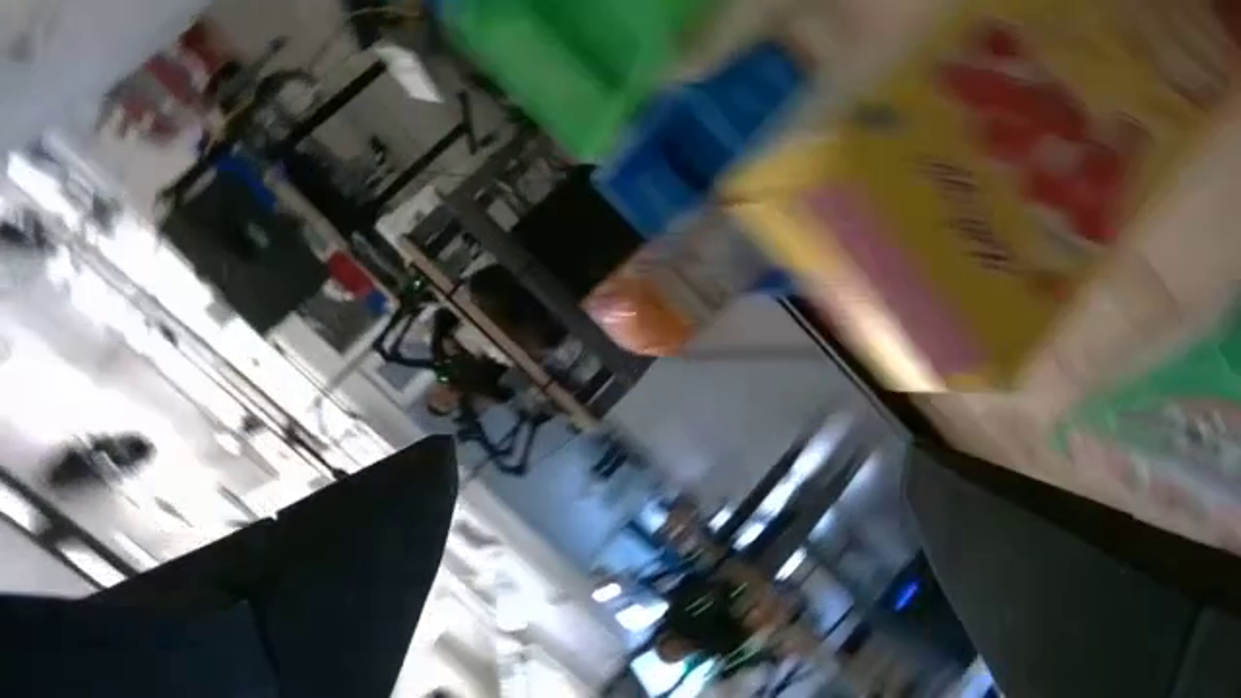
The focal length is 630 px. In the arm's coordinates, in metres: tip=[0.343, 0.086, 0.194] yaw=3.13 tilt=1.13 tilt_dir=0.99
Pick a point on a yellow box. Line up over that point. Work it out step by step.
Yellow box: pixel (989, 194)
Where the gripper would land: (1059, 126)
Gap right in the picture ≈ 0.000 m
Gap up in the picture ≈ -0.006 m
Picture right, in the arm's axes = (cos(yaw), sin(yaw)) = (cos(3.13), sin(3.13)) = (-1.000, 0.012)
Picture up, in the arm's axes = (-sin(yaw), cos(yaw)) = (-0.012, -1.000)
Move = gap right * picture right + gap up * picture up = 0.000 * (-1.000, 0.012) + (-0.006) * (-0.012, -1.000) = (0.000, 0.006) m
Target = tip + move = (0.343, 0.086) + (0.000, 0.006) = (0.343, 0.092) m
Distance to move = sqrt(0.000^2 + 0.006^2) = 0.006 m
Already lined up (within 0.02 m)? 0.006 < 0.02, so yes
